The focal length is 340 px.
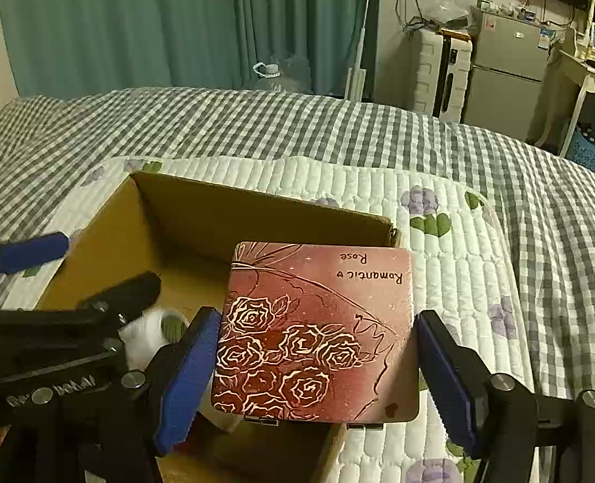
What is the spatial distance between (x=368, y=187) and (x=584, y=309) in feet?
0.89

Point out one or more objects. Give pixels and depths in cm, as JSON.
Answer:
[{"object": "red rose-printed tin", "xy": [319, 328], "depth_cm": 11.1}]

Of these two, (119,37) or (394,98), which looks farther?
(394,98)

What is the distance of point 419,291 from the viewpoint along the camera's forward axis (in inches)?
11.47

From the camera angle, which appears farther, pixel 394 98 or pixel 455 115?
pixel 394 98

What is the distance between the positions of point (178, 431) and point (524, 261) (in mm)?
344

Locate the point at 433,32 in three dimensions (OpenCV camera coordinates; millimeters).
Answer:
(658, -1026, 1330)

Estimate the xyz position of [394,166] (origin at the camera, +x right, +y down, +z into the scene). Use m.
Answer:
(0.119, -0.092, 0.398)

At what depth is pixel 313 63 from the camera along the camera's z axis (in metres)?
2.00

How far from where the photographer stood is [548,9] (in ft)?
3.96

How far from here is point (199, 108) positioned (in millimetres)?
525

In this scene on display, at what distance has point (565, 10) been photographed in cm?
116.1

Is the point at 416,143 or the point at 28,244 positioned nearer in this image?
the point at 28,244

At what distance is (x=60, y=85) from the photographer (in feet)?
2.99

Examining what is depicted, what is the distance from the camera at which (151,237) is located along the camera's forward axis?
0.30m

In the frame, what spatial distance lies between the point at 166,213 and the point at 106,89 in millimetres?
1226

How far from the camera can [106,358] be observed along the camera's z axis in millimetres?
100

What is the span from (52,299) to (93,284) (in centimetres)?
4.3
